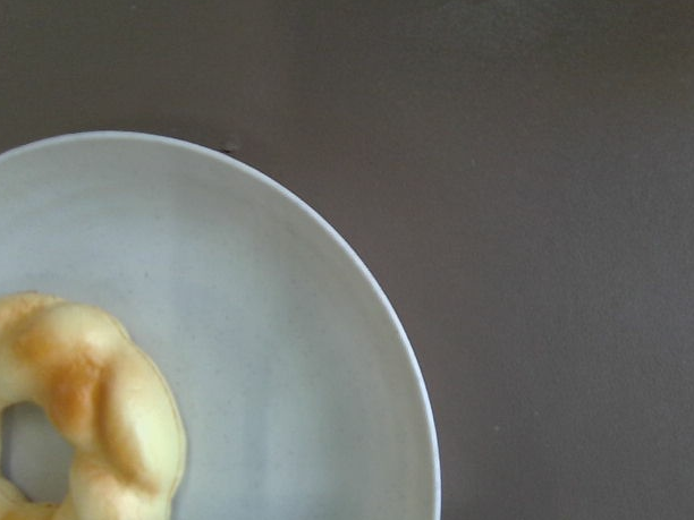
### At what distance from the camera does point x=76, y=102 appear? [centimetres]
Roughly 18.8 centimetres

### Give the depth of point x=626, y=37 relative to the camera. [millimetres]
Roughly 157 millimetres

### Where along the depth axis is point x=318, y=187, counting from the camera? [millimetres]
Roughly 172 millimetres

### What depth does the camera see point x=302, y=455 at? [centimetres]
Roughly 16.8 centimetres

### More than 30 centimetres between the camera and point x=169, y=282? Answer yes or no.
No

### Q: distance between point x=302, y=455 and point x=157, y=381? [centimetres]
Roughly 5.1 centimetres

